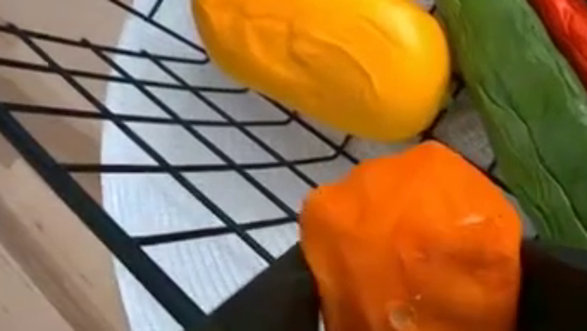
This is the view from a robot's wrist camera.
Seen from the camera, does reaching the small orange fruit at pixel x=413, y=264 from its right put the hand between the green cucumber and the small orange fruit at pixel x=413, y=264?
Answer: yes
Which of the image's two halves, right or left, should you print if you want the small orange fruit at pixel x=413, y=264 out of the print?
Answer: left
Reading the picture downward from its upper edge, which comes last, the green cucumber or the small orange fruit at pixel x=413, y=264?
Answer: the small orange fruit
Making a collage where they overlap and the real depth order is kept, which of the small orange fruit at pixel x=413, y=264 or the green cucumber goes behind?
Answer: the green cucumber
Which direction, right or left, would the green cucumber travel in this view if relocated to the gripper's other side?
Answer: left
If two balls were rolled at equal speed straight from the camera, one to the green cucumber and one to the small orange fruit at pixel x=413, y=264, which object would be hit first, the small orange fruit at pixel x=413, y=264 or the green cucumber?
Answer: the small orange fruit
